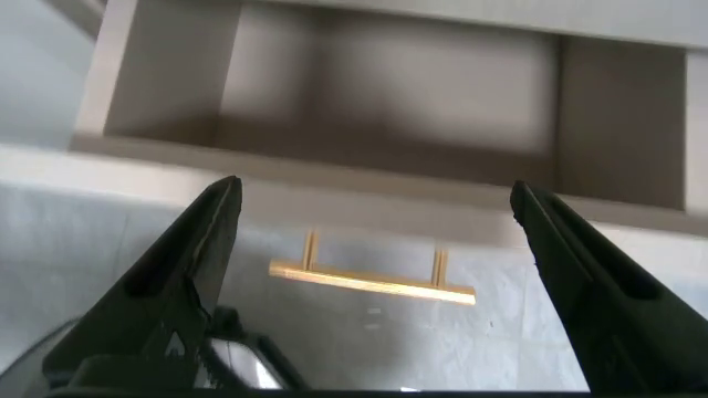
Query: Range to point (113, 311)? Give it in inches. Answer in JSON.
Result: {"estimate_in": 2.7}
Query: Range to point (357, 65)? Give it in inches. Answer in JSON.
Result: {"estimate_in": 12.4}
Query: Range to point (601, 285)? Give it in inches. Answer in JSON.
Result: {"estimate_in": 3.1}
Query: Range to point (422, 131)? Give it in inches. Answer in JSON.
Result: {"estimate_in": 12.0}
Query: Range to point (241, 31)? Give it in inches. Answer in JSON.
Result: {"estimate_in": 12.6}
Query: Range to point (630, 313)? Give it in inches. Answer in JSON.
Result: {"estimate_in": 2.8}
